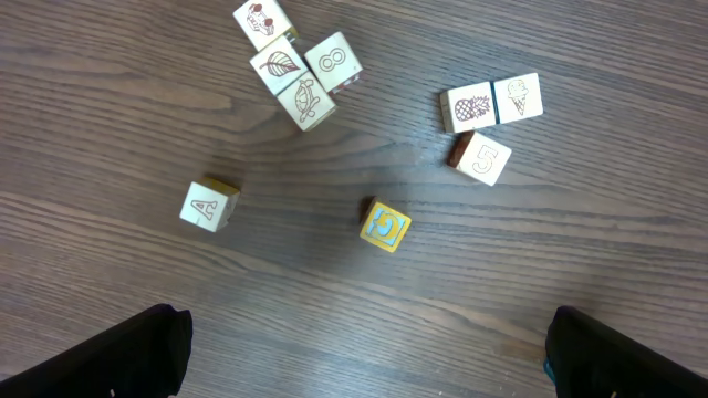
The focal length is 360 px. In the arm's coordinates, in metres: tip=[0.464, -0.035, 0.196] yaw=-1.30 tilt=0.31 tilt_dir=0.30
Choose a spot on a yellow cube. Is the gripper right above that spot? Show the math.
Yellow cube: at (387, 222)
Spot straight below the gripper: (356, 205)
Gap right in the image ≈ 0.024 m
Gap up in the image ≈ -0.009 m
Image right, in the arm's axes = (cos(yaw), sin(yaw)) = (cos(-1.30), sin(-1.30)) = (0.267, -0.964)
Image up, in the arm's axes = (-sin(yaw), cos(yaw)) = (0.964, 0.267)
Move = gap right * image right + gap up * image up = 0.024 * (0.267, -0.964) + (-0.009) * (0.964, 0.267) = (-0.002, -0.026) m
Target = tip + move = (0.464, -0.035) + (-0.002, -0.026) = (0.462, -0.061) m
Distance to move = sqrt((-0.002)^2 + (-0.026)^2) = 0.026 m
Lined up (within 0.02 m)? 0.026 >= 0.02, so no
